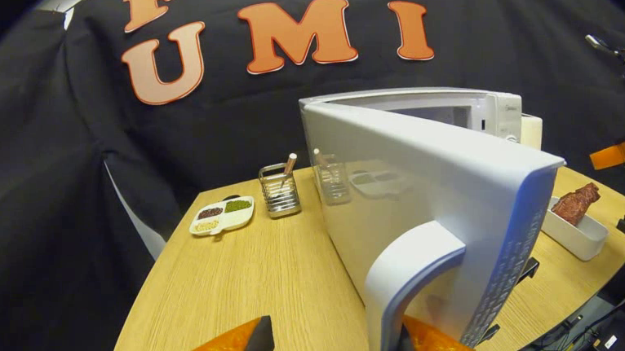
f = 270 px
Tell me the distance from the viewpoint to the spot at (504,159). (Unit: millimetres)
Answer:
65 millimeters
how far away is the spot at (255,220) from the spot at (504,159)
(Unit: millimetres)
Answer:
531 millimeters
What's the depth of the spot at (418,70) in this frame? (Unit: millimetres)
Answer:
841 millimeters
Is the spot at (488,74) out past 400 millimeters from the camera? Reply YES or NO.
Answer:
YES
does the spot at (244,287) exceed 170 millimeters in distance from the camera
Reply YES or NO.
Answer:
YES
